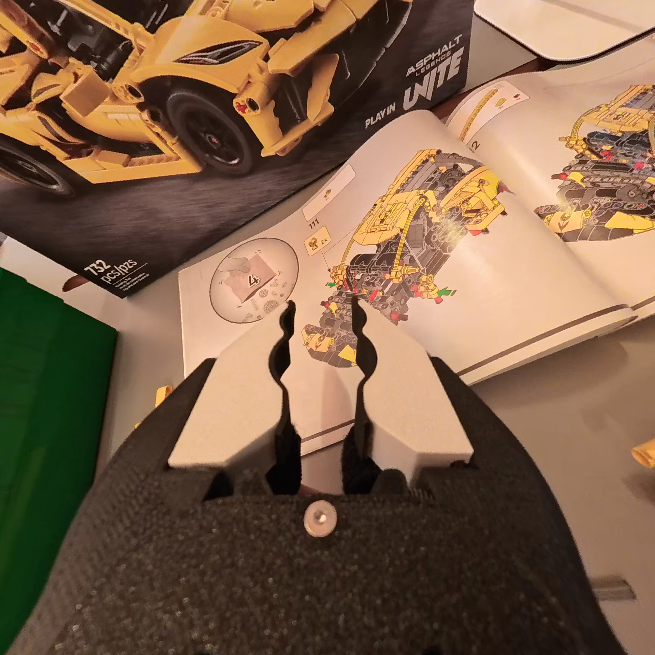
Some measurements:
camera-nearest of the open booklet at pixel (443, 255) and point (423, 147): the open booklet at pixel (443, 255)
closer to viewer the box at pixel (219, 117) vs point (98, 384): the box at pixel (219, 117)
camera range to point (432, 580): 1.7 inches
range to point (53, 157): 6.9 inches
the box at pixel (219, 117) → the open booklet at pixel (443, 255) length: 7.2 inches
